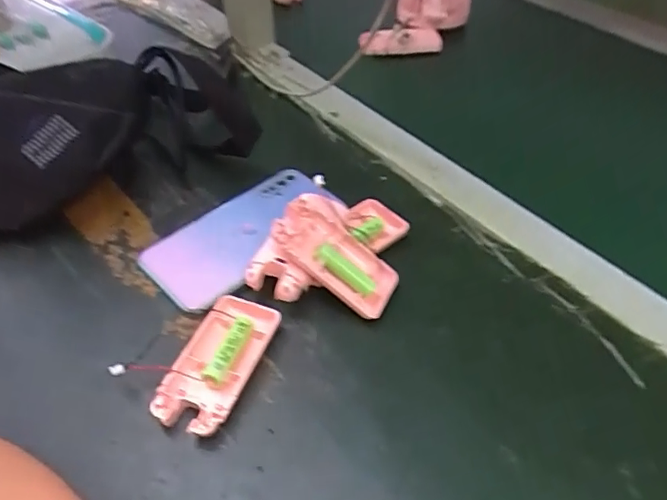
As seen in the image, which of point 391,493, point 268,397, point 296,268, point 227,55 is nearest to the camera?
point 391,493

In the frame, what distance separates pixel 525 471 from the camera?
0.30 metres

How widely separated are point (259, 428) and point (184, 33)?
2.136ft

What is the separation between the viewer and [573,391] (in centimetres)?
33.3

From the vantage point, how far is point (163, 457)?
309 millimetres

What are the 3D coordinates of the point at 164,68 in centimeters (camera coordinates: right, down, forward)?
(-19.3, -20.8, 60.1)

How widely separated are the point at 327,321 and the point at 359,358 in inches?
1.43

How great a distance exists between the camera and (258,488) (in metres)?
0.30

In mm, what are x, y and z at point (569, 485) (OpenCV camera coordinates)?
(133, 133, 296)

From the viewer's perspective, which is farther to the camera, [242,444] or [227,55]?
[227,55]

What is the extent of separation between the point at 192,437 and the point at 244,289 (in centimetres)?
10.6

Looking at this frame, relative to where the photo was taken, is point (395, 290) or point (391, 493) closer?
point (391, 493)

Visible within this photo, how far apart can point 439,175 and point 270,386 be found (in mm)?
250

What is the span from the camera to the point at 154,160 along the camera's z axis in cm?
50.8

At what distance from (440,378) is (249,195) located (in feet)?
0.70

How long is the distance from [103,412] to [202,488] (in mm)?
86

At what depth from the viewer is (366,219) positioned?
0.42 meters

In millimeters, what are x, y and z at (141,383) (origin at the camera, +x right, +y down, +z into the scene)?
(-121, 84, 331)

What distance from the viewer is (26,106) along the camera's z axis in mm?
439

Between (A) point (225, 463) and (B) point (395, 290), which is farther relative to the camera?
(B) point (395, 290)

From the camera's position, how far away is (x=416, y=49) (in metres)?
0.75

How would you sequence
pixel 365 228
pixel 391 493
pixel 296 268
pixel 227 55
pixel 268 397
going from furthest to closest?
pixel 227 55
pixel 365 228
pixel 296 268
pixel 268 397
pixel 391 493

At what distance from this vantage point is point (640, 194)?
664mm
